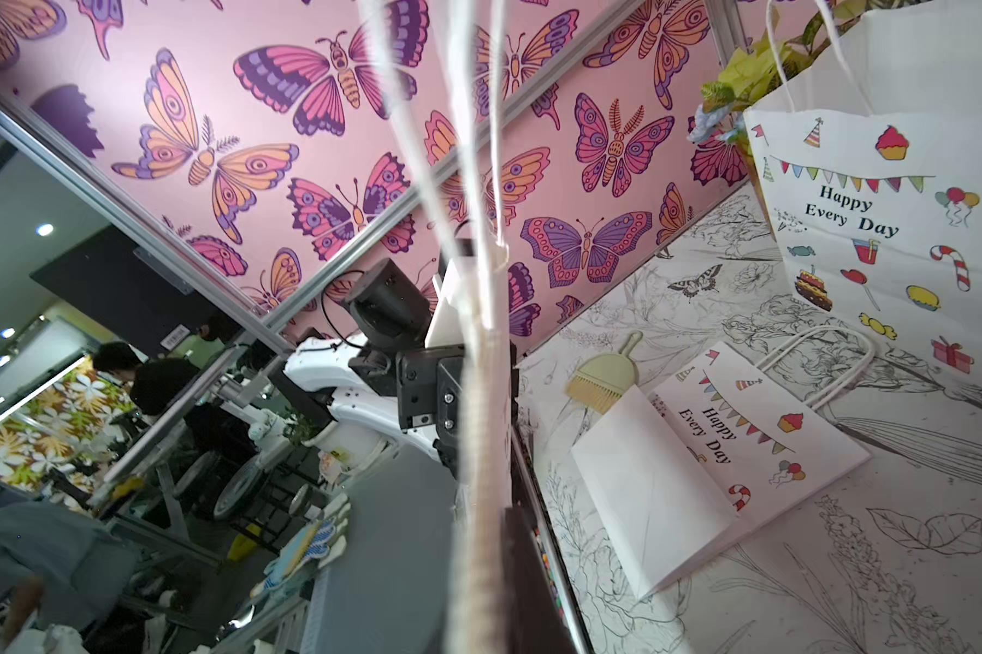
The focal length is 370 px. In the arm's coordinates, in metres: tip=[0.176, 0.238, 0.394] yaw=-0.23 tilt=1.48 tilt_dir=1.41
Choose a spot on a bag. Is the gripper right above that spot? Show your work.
Bag: at (890, 140)
Spot straight below the gripper: below the image
Gap right in the image ≈ 0.269 m
Gap up in the image ≈ 0.255 m
Image right, in the arm's axes = (cos(yaw), sin(yaw)) = (cos(-0.23), sin(-0.23)) = (0.974, -0.228)
Image up, in the arm's axes = (-sin(yaw), cos(yaw)) = (0.228, 0.974)
Move = gap right * image right + gap up * image up = 0.269 * (0.974, -0.228) + 0.255 * (0.228, 0.974) = (0.320, 0.187) m
New position = tip + move = (0.176, 0.238) + (0.320, 0.187) = (0.496, 0.425) m
Distance to move = sqrt(0.320^2 + 0.187^2) = 0.371 m
Lined up (within 0.02 m)? 0.371 >= 0.02, so no
